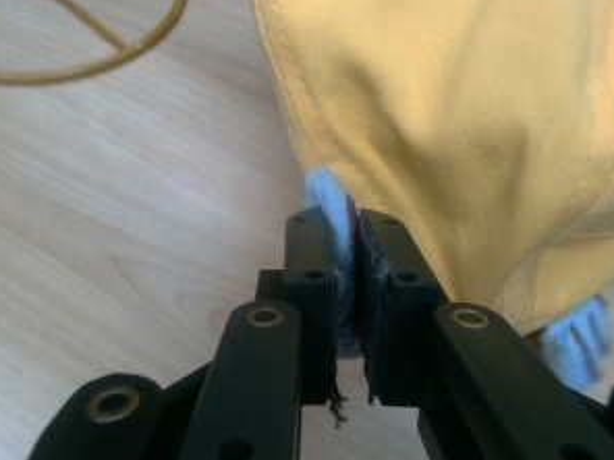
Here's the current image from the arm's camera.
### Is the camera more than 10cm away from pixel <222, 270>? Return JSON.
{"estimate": true}

